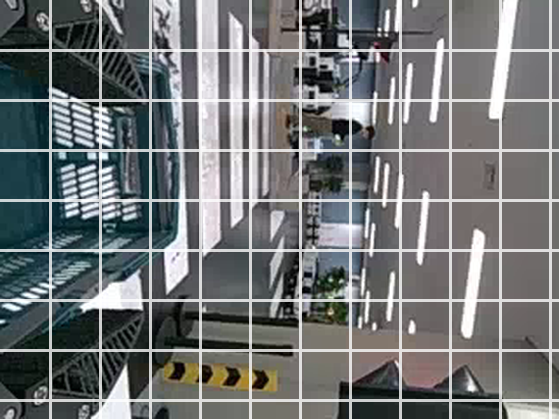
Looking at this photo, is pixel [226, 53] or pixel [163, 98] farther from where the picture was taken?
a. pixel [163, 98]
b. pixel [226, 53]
b
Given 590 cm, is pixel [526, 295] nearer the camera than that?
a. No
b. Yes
b
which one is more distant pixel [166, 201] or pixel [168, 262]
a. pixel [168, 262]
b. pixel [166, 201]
a
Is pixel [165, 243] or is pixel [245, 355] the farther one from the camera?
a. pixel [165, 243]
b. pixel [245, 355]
b
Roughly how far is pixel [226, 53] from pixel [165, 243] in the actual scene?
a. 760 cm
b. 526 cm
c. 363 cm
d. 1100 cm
c
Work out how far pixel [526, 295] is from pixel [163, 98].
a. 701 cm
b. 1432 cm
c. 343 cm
c
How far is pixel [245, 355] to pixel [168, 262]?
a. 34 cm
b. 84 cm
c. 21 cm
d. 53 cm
b
